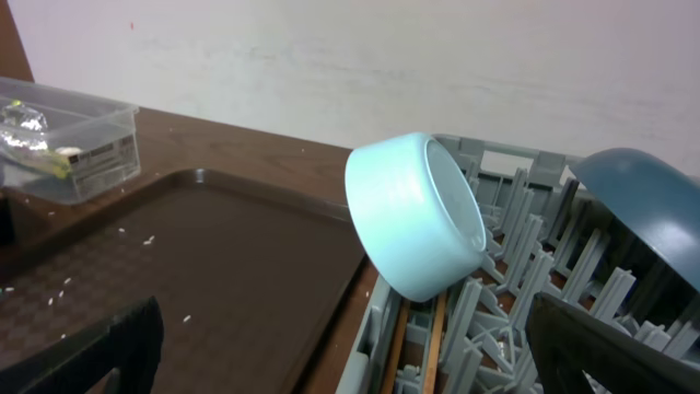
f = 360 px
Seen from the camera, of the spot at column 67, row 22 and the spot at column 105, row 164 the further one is the spot at column 67, row 22.
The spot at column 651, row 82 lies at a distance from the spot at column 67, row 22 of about 105 centimetres.
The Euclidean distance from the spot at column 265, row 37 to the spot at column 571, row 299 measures 58 centimetres.
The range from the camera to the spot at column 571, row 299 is 33 centimetres.
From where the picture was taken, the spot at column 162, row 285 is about 32 centimetres away.
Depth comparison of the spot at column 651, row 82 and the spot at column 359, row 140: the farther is the spot at column 359, row 140.
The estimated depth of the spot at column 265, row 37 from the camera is 61 centimetres.
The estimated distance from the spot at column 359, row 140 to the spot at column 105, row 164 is 38 centimetres.
